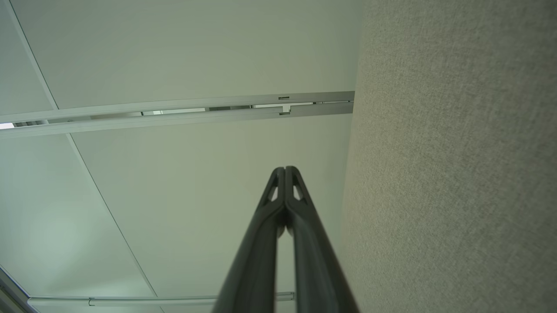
the spot at pixel (382, 288) observed depth: 27 cm
more distant of the spot at pixel (396, 194) / the spot at pixel (442, 128): the spot at pixel (396, 194)
the spot at pixel (119, 266) depth (from camera): 81 cm
the spot at pixel (447, 137) depth estimate: 16 cm
the spot at pixel (447, 12) distance from lens: 16 cm
the spot at pixel (167, 280) camera distance: 88 cm
